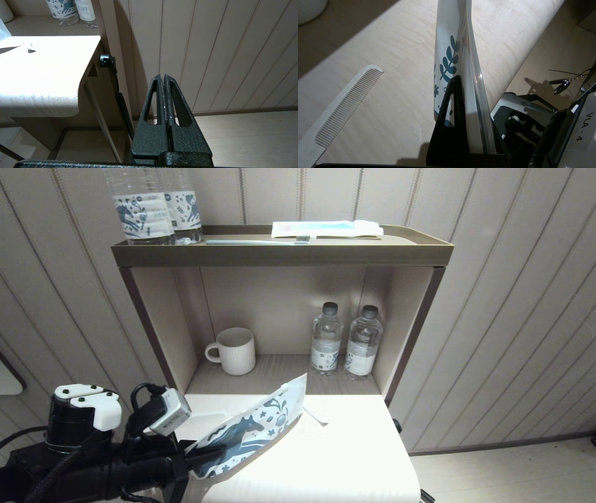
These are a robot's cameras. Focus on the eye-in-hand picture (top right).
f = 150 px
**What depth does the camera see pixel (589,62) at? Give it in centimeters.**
Roughly 114 centimeters

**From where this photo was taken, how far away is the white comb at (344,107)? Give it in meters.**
Roughly 0.17 meters

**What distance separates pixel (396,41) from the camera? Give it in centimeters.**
Roughly 20 centimeters

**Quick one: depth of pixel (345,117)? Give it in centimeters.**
Roughly 17 centimeters

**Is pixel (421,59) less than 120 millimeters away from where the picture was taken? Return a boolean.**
False

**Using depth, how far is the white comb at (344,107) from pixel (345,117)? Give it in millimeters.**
Roughly 11 millimeters

